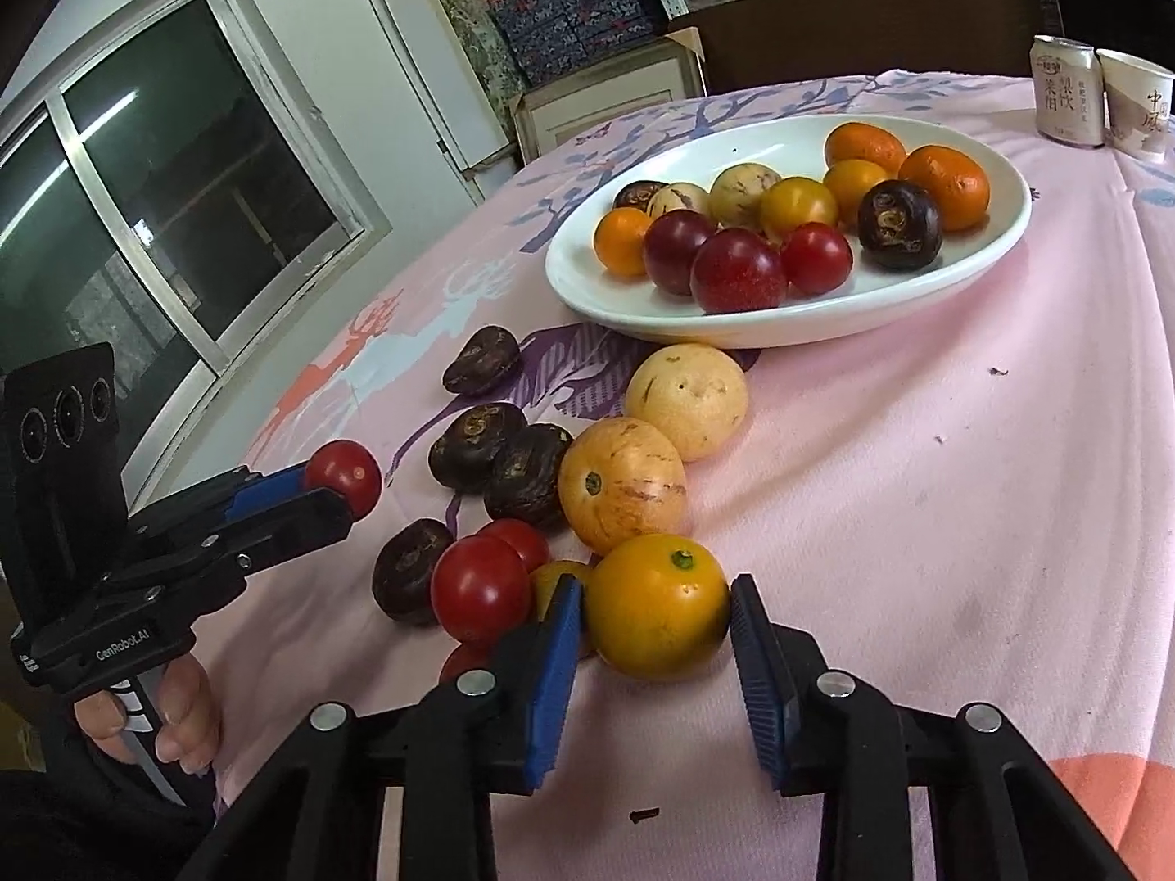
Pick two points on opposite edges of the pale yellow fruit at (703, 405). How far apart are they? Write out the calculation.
Actual span ≈ 3.8 cm
Endpoints: (647, 360), (734, 431)
Apparent span = √((734 - 647)² + (431 - 360)²) = 112 px
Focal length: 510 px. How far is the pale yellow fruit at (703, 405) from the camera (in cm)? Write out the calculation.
Depth = focal length · actual span / apparent span = 510 · 3.8 / 112 = 17.3 cm
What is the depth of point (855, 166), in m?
0.199
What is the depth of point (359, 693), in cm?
15.9
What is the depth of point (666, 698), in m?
0.125
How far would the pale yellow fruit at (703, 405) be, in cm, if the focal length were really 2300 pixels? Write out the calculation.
Depth = focal length · actual span / apparent span = 2300 · 3.8 / 112 = 78.0 cm
